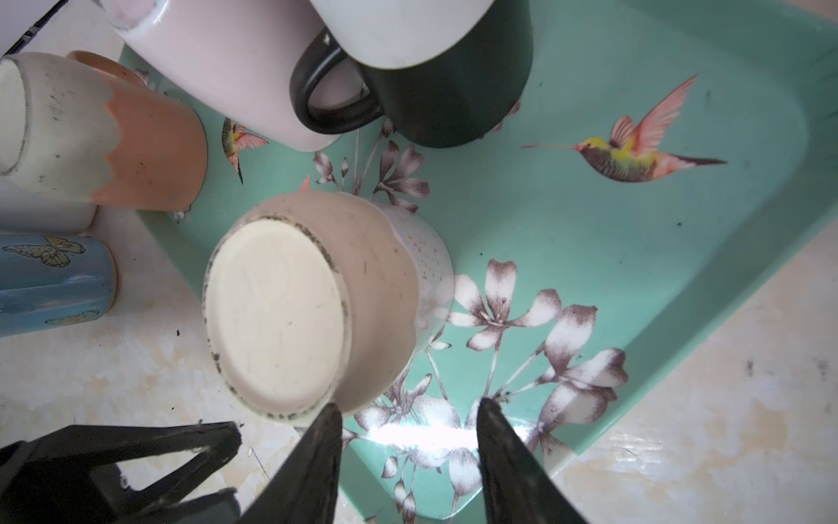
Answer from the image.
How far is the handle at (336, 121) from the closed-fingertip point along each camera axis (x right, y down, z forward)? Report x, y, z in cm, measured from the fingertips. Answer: (-3.9, -11.9, 7.4)
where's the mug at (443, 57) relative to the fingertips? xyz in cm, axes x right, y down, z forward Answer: (1.4, -11.3, 0.8)
